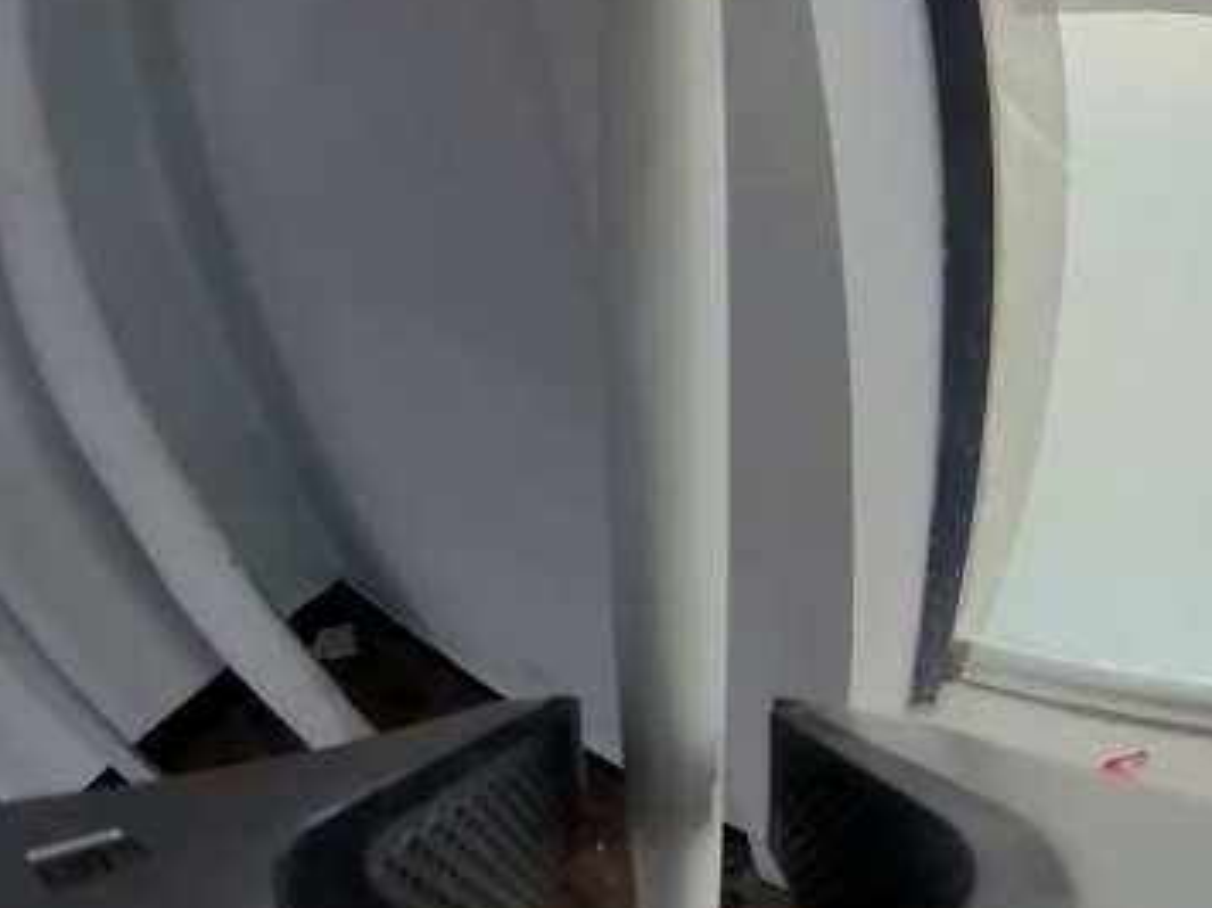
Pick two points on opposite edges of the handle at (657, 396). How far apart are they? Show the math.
Physical span ≈ 1.8 cm
Edge pixels: (606, 398), (729, 394)
Apparent span = √((729 − 606)² + (398 − 394)²) = 123 px
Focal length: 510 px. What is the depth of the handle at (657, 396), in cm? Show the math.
Distance = focal length × physical span / apparent span = 510 × 1.8 / 123 = 7.5 cm
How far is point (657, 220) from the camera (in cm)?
6.5
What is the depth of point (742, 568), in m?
0.23
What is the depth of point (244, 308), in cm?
55.6
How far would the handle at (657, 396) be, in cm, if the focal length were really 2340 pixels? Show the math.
Distance = focal length × physical span / apparent span = 2340 × 1.8 / 123 = 34.2 cm
